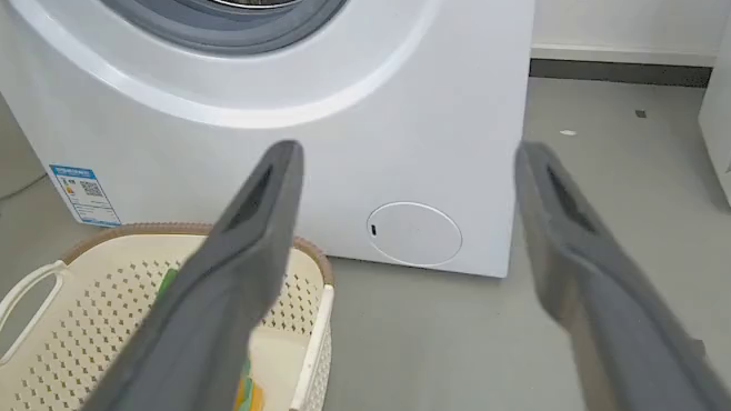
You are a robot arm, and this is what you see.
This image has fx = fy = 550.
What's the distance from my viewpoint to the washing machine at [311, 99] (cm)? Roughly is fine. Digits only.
56

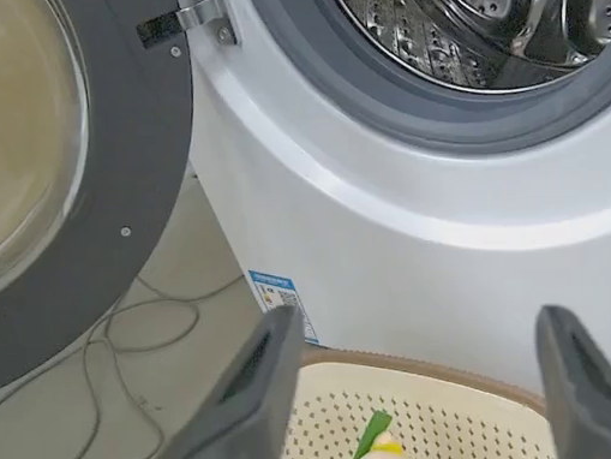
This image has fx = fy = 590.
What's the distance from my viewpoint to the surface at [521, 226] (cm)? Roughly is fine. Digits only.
46

